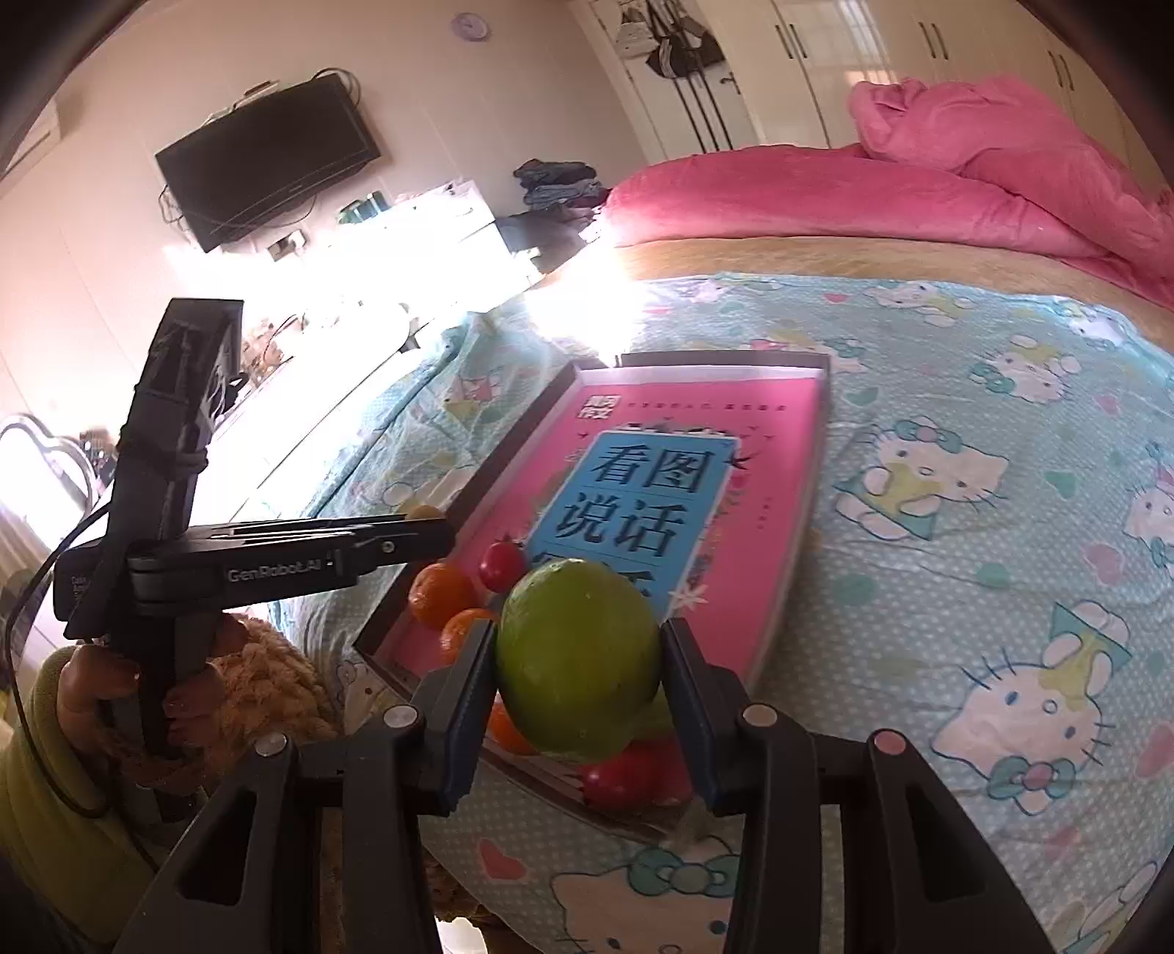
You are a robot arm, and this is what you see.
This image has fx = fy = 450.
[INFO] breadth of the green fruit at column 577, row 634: 40 millimeters
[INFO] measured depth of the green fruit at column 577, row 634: 100 millimeters
